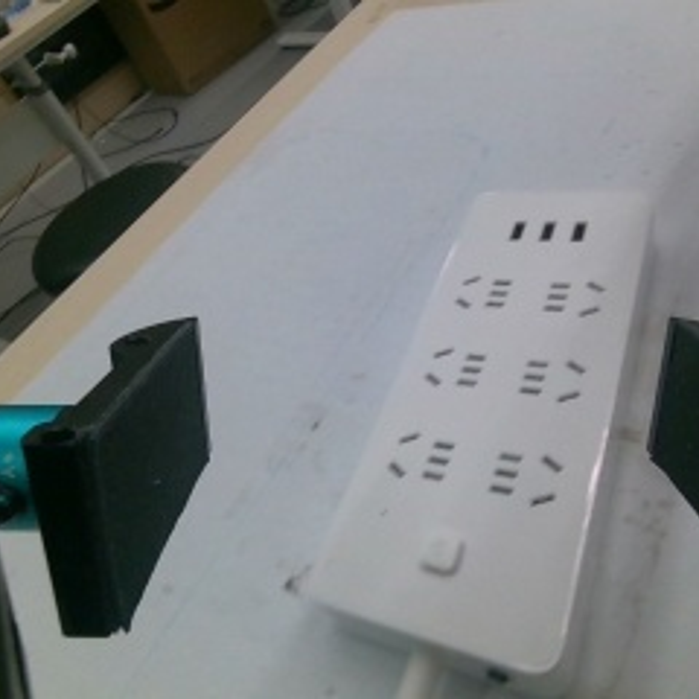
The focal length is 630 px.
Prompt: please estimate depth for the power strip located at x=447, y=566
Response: about 8.0 inches

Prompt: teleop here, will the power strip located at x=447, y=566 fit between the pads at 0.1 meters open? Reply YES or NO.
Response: YES

